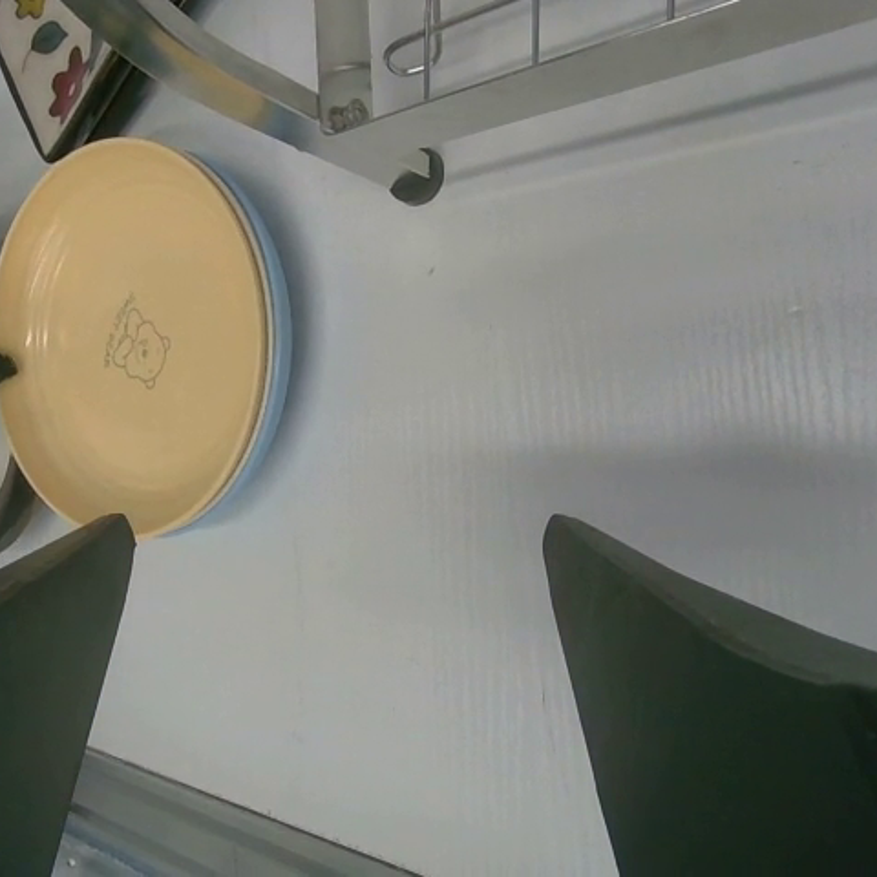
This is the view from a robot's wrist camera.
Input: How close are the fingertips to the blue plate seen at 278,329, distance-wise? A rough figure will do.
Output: Approximately 176 mm.
